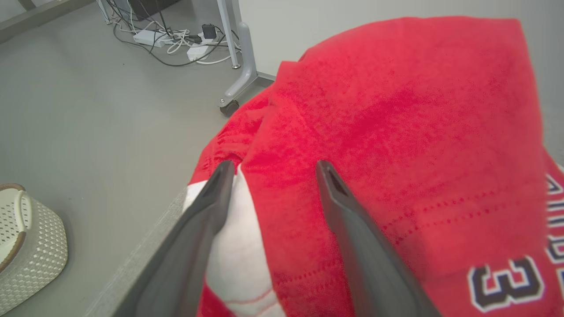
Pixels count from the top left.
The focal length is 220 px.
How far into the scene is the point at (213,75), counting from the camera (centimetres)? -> 94.2
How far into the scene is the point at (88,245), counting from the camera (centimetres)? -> 55.9
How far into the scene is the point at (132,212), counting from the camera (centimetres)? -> 60.7
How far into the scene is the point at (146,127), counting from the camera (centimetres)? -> 80.7
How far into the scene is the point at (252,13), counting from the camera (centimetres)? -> 63.6
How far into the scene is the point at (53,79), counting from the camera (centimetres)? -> 104.3
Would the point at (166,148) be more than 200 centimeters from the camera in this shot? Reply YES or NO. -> NO
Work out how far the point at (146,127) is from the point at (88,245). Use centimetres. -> 42.8
